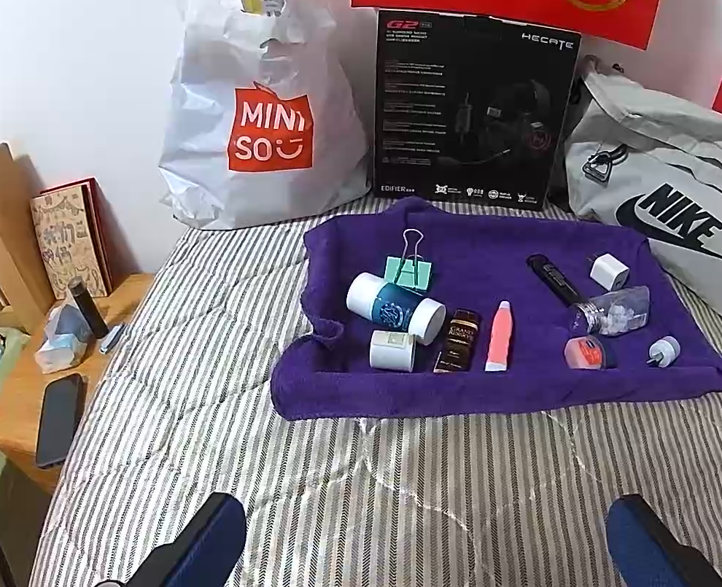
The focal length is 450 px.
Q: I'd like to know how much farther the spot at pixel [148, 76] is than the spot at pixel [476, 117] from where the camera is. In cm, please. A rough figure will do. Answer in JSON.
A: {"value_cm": 9}
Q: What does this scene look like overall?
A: A bed with striped bedding has a purple towel spread on it, holding an assortment of small items such as a binder clip, a bottle and a charger plug. Behind the towel are a white Miniso bag, a black headset box and a Nike bag. A wooden surface to the left holds a phone and a few other things.
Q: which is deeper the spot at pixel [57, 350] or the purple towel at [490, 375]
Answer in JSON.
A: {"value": "spot at pixel [57, 350]"}
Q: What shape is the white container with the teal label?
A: It is a cylinder.
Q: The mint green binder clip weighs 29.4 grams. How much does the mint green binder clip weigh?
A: The mint green binder clip weighs 29.4 grams.
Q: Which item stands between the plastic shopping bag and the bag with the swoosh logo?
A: The black Hecate G2 headset box stands between them.
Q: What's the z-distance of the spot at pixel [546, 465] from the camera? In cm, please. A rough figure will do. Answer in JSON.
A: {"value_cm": 27}
